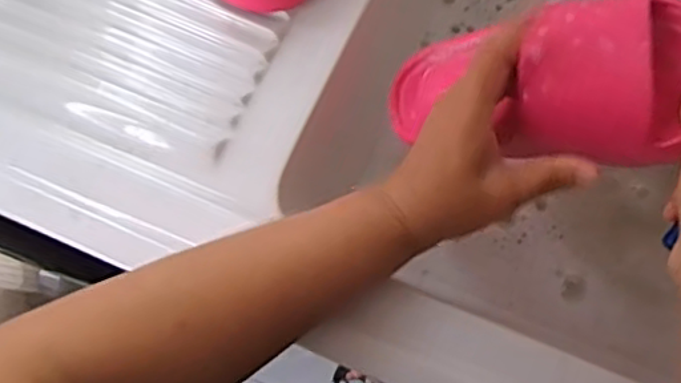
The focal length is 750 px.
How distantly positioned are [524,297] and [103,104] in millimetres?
518

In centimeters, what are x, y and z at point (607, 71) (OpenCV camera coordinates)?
(14.7, -6.6, 38.9)

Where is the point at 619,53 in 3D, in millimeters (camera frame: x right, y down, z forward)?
(153, -76, 388)

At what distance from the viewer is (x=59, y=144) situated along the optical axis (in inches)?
34.15

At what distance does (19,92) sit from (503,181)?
2.001 ft

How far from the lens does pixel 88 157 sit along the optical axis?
2.884ft

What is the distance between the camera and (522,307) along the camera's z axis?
574 mm

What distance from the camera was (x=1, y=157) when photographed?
0.85m

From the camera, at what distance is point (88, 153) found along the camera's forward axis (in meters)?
0.88

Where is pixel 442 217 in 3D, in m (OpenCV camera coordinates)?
(0.056, 0.014, 0.400)

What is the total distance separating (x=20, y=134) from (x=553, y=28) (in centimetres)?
62.9

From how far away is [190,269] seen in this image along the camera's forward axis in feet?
1.27

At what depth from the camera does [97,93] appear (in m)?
0.86

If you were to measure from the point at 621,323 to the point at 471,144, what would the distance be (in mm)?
252

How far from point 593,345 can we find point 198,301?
0.32 meters

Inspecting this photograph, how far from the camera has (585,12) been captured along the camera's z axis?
407mm

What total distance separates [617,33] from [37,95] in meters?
0.64

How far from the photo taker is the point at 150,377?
1.188 feet
